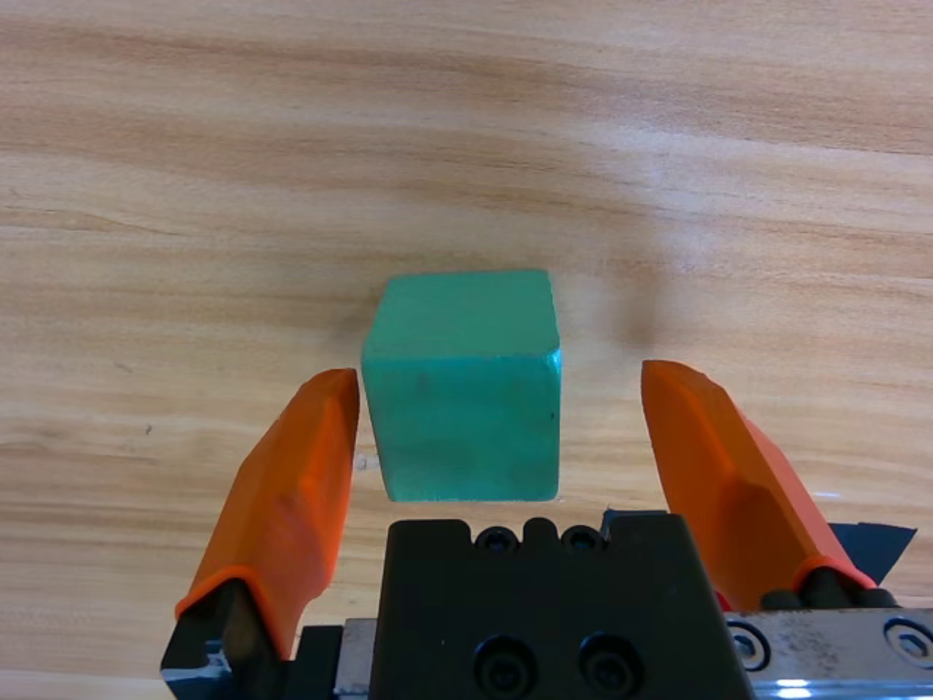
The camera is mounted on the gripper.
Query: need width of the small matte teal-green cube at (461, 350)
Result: Roughly 1.5 in.
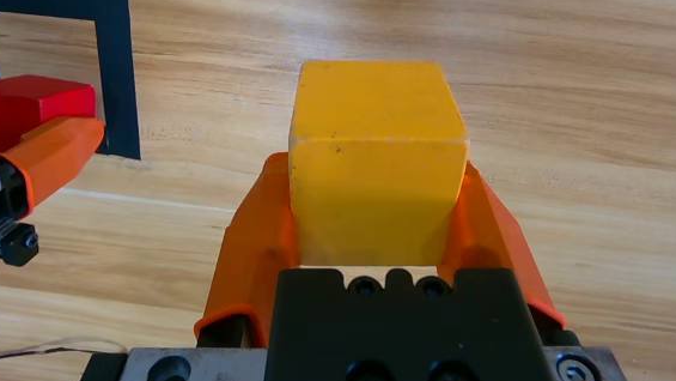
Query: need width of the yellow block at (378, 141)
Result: Roughly 1.5 in.
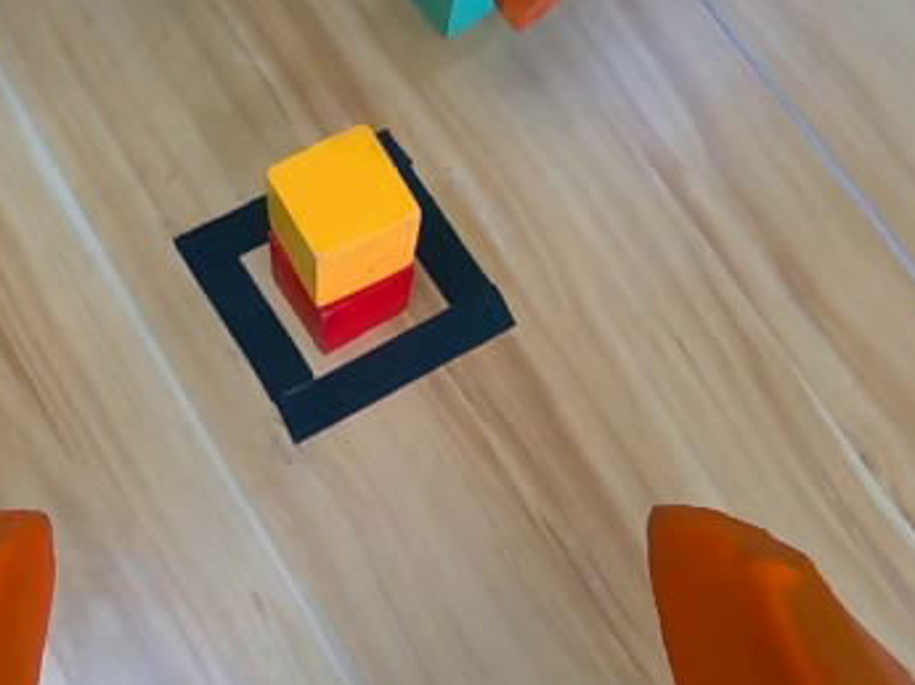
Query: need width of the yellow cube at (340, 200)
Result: Roughly 1.8 in.
